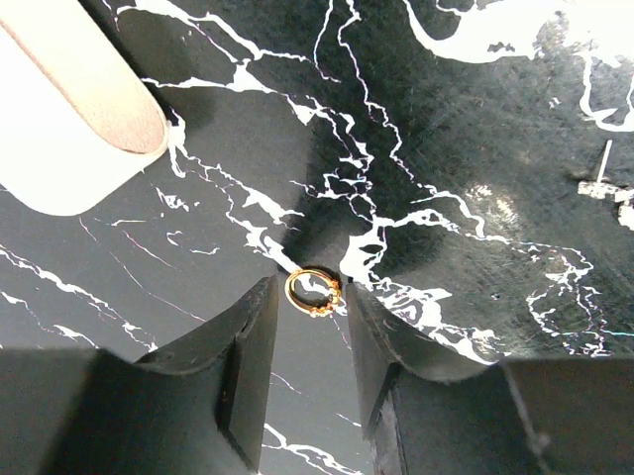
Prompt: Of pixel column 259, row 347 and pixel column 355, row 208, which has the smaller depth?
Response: Pixel column 259, row 347.

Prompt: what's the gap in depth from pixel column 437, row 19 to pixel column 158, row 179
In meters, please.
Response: 0.047 m.

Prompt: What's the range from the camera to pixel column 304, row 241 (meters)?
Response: 0.145 m.

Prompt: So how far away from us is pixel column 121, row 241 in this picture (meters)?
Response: 0.167 m.

